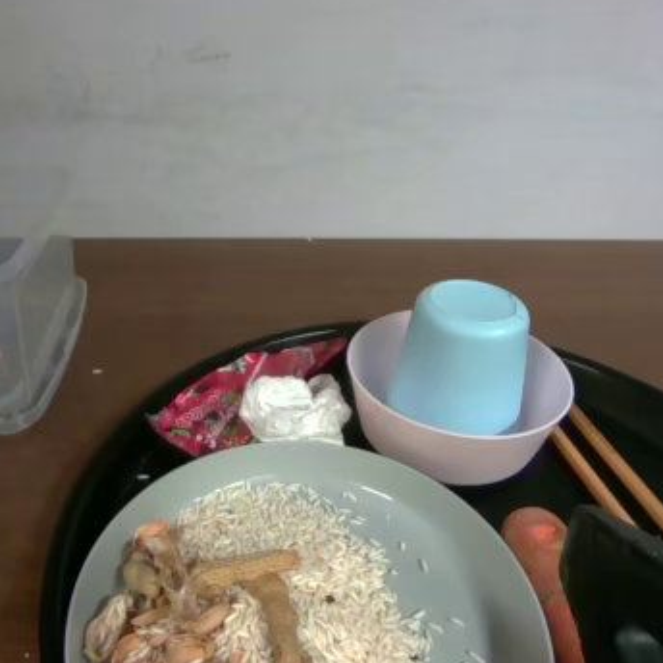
(1) Suppose you stand behind the camera facing the same way. Which shoulder, left or right, is the red wrapper farther from?
Solution: Right
(2) To blur out the red wrapper for privacy, which half of the image should I blur, right or left?
Solution: Left
